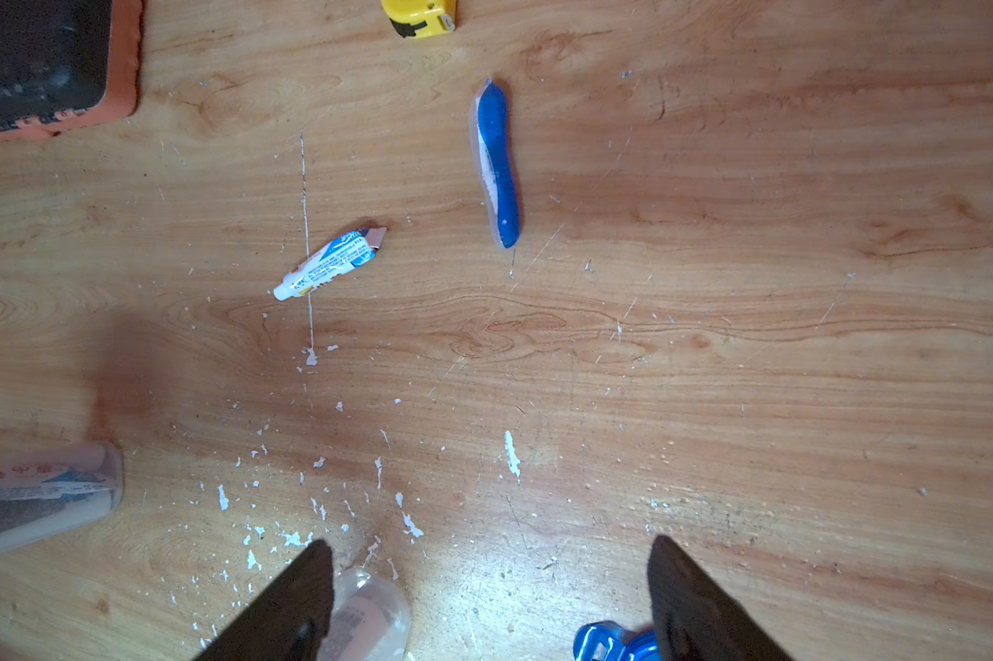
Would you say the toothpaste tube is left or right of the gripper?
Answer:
Pretty sure it's left.
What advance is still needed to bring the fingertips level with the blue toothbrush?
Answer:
Approx. 22 cm.
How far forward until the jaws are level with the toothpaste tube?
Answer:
22 cm from the fingertips.
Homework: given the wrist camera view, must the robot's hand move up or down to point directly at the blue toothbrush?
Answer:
Move up in the image.
